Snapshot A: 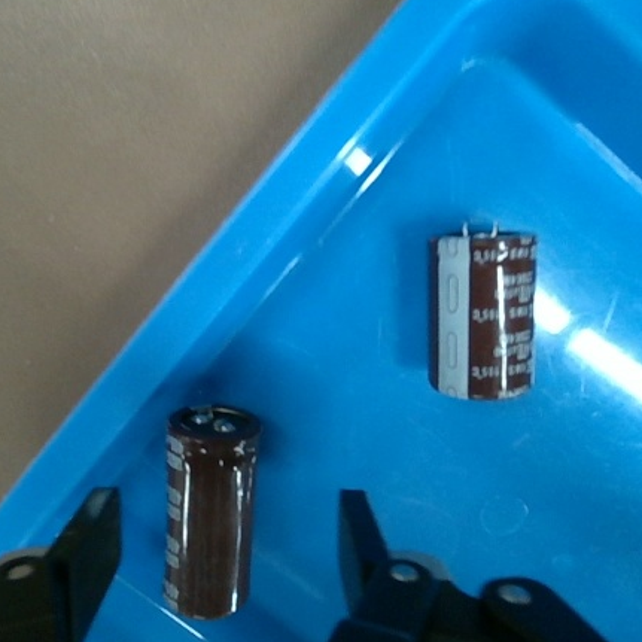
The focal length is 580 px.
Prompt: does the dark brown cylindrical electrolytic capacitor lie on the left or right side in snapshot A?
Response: Left

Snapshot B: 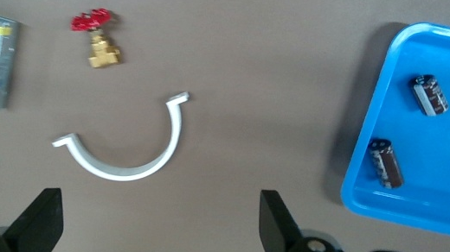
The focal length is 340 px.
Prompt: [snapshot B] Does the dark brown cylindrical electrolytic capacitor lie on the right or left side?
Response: Right

